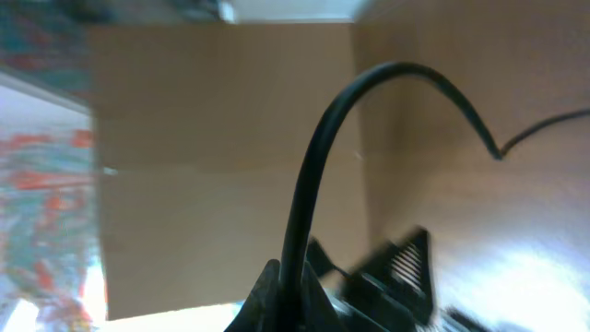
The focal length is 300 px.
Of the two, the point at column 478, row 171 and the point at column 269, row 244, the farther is the point at column 269, row 244.
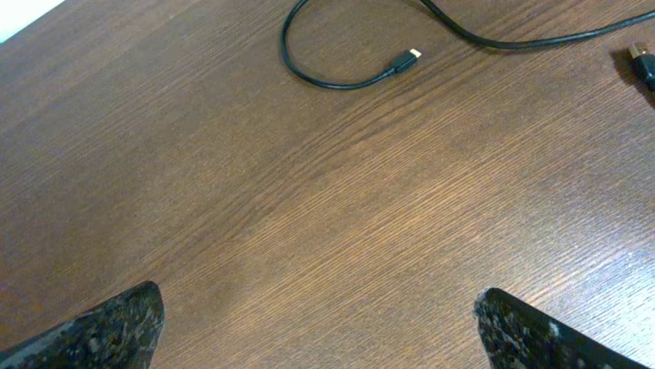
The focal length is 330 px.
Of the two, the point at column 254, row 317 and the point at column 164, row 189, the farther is the point at column 164, row 189.
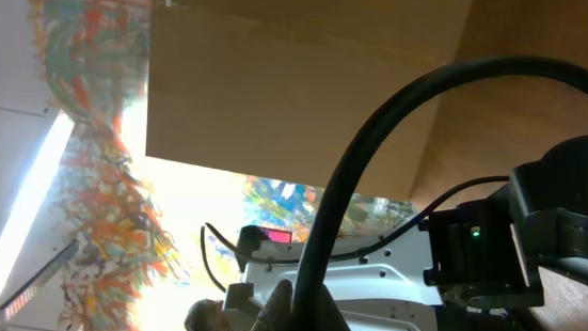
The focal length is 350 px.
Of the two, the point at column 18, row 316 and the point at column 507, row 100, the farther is the point at column 18, row 316.
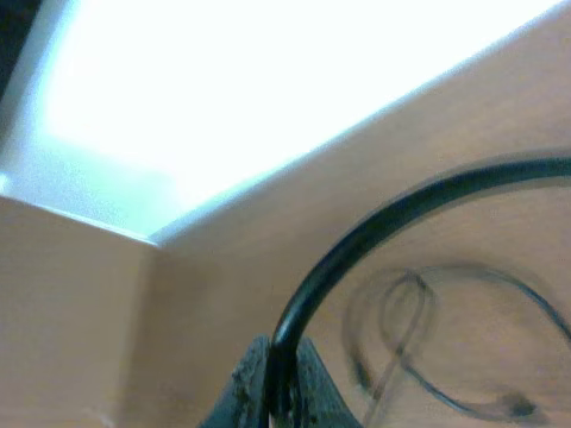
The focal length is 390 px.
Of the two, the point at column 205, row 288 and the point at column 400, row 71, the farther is the point at column 205, row 288.
